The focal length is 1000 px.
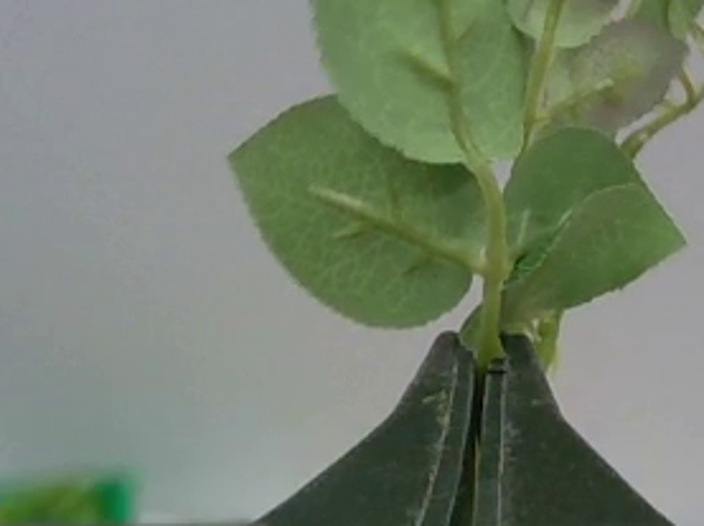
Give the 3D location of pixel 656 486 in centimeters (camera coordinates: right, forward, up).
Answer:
(19.8, 63.3, -14.6)

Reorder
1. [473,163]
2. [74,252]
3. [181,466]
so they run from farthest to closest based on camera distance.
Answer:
[181,466], [74,252], [473,163]

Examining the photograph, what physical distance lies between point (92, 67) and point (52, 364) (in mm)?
215

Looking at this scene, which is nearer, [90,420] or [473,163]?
[473,163]

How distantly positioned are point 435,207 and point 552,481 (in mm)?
58

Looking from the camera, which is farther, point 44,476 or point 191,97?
point 44,476

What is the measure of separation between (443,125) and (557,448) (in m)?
0.052

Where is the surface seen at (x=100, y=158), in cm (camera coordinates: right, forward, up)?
(-14.6, 62.0, 6.2)

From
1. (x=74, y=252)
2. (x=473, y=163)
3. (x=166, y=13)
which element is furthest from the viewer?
(x=74, y=252)

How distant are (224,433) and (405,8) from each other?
0.590 m

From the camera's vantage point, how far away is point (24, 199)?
2.118 ft

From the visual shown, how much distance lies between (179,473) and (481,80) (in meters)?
0.622

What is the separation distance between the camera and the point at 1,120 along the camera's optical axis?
24.54 inches

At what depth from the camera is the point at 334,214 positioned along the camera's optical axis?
0.458ft

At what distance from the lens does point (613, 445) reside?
2.064 feet

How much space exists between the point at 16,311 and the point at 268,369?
16.6 centimetres

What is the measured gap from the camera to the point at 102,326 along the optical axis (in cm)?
67.9

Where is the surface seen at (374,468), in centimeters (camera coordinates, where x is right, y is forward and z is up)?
(0.2, 9.6, -1.9)

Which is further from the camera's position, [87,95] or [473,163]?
[87,95]

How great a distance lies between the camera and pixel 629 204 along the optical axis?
0.449 feet

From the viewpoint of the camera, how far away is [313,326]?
63.5cm

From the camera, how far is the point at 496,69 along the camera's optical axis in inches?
5.27

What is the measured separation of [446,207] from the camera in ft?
0.458
